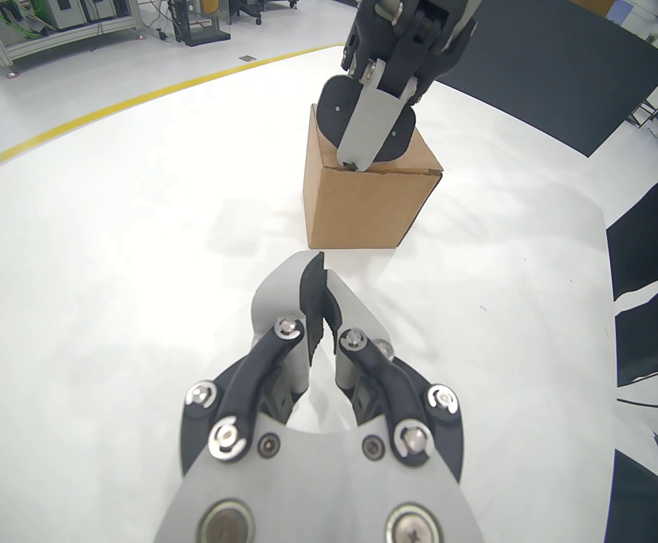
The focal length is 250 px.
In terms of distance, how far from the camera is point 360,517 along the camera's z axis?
0.049 metres

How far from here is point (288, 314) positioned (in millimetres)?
87

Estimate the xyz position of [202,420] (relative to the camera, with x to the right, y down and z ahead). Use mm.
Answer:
(-34, 42, 68)

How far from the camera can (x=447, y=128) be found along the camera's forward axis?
1.262ft

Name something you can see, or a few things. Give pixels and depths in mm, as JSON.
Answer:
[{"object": "carton", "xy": [359, 206], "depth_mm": 184}]

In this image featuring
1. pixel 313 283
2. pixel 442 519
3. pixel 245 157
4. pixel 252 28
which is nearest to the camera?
pixel 442 519

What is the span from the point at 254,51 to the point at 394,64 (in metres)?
2.984

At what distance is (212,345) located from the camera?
0.163 meters

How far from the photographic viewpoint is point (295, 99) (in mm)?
366

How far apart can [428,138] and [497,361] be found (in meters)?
0.324

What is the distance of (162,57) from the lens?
1872 mm

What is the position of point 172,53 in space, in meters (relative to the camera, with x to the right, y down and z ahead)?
(-1.266, -1.894, 1.945)

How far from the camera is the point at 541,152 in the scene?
15.68 inches

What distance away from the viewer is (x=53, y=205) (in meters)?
0.205

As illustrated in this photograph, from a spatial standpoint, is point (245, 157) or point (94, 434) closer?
point (94, 434)

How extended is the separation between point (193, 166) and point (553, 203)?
1.500 feet

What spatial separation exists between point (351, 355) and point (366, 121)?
118 mm

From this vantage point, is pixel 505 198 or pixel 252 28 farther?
pixel 252 28
